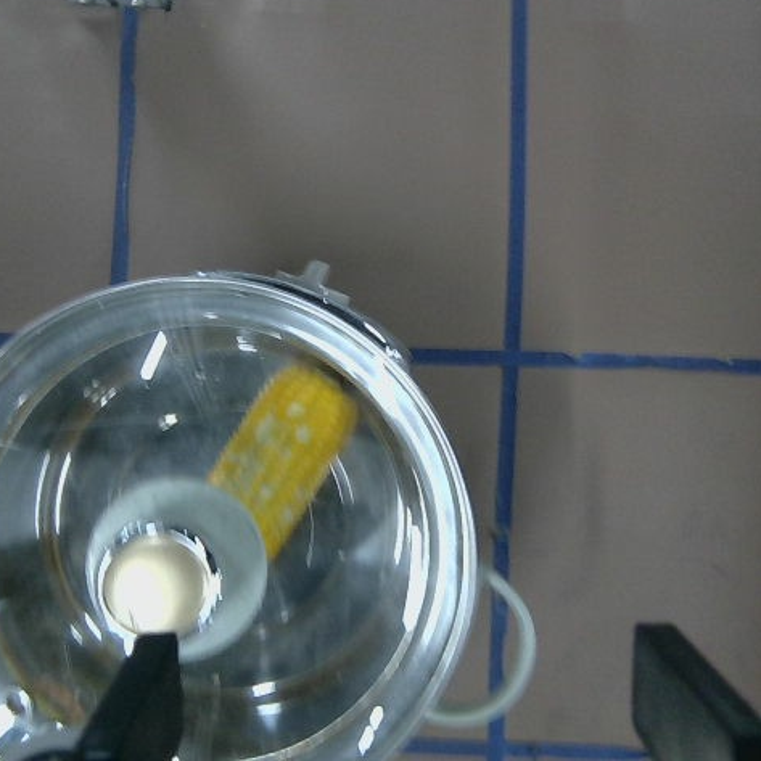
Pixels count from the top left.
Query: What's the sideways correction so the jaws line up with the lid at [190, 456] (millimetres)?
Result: 100 millimetres to the left
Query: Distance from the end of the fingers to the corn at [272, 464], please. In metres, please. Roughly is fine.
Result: 0.21 metres
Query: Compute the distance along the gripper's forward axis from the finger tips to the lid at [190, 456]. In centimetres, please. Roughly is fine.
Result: 26 centimetres
